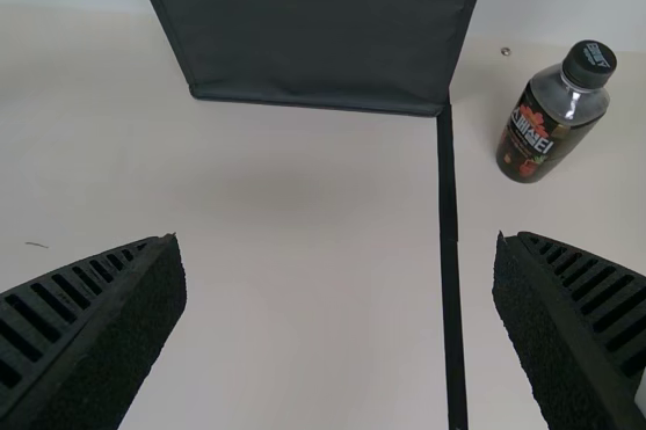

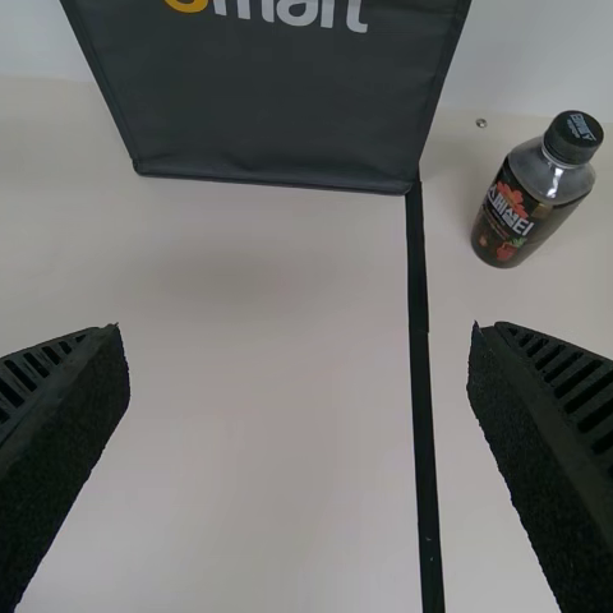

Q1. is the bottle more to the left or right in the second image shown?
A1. Right.

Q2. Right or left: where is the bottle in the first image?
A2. Right.

